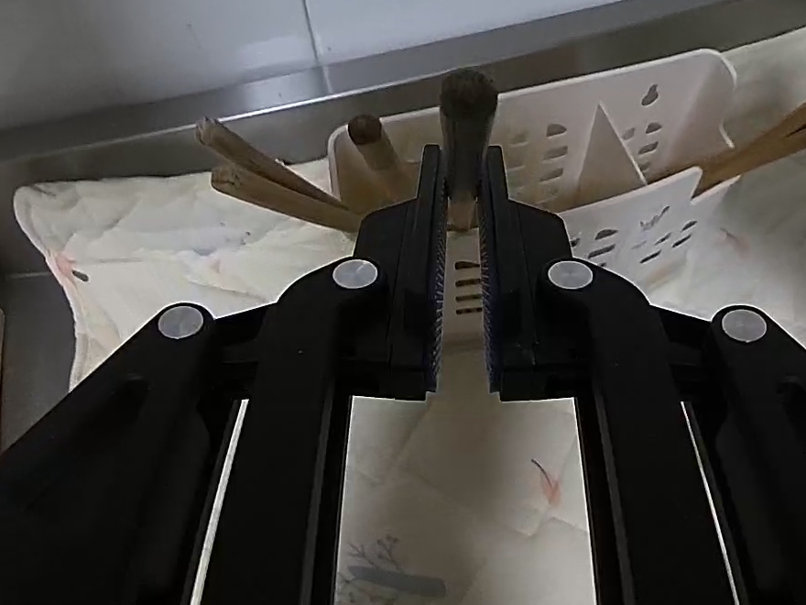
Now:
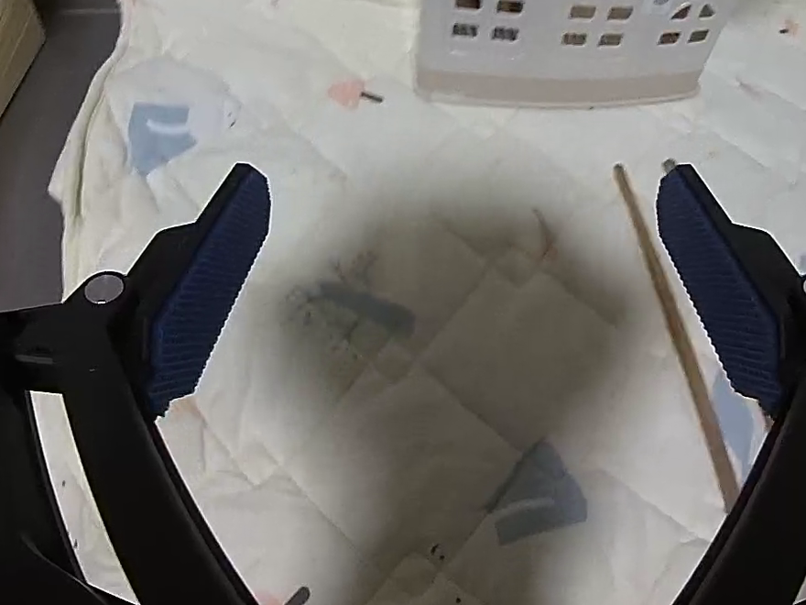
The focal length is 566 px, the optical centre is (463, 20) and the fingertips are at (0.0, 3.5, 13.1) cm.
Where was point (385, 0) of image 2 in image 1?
[329, 242]
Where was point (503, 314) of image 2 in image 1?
[523, 566]
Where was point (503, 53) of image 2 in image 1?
[469, 322]
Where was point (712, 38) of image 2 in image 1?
[694, 234]
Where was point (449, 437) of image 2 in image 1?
out of view
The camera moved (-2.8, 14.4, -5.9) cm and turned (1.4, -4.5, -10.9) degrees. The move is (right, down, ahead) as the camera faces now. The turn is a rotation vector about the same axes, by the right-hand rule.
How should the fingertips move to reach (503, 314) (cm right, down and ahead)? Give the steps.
In image 1: (523, 566)
Lens distortion: too large to triangulate
Estimated depth ≈ 23.3 cm
Right of the camera ≈ 1.8 cm
Down from the camera ≈ 13.4 cm
Offset = (right, down, depth) − fingertips = (1.8, 13.4, 23.3) − (0.0, 3.5, 13.1) = (1.8, 9.9, 10.2) cm
Between the fingers? no
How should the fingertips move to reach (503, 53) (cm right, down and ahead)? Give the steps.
In image 1: (469, 322)
Lens distortion: too large to triangulate
Estimated depth ≈ 32.0 cm
Right of the camera = (x − centre x) × depth / focal length = (503 − 463) × 32.0 / 566 = 2.3 cm
Down from the camera = (y − centre y) × depth / focal length = (53 − 20) × 32.0 / 566 = 1.9 cm
Offset = (right, down, depth) − fingertips = (2.3, 1.9, 32.0) − (0.0, 3.5, 13.1) = (2.3, -1.6, 18.9) cm
Between the fingers? no
